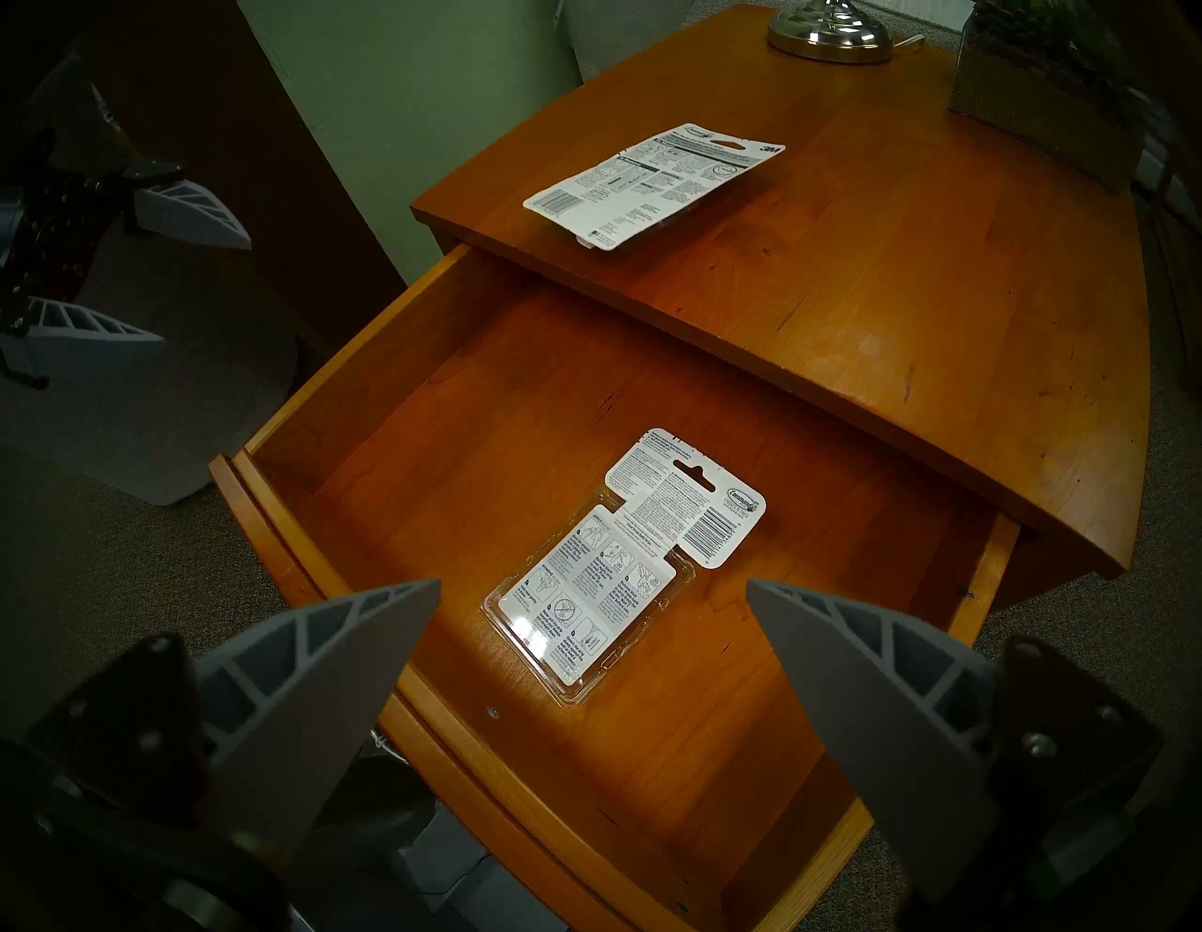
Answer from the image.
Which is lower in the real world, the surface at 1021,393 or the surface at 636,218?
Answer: the surface at 1021,393
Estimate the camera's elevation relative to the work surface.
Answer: around 20.6 cm
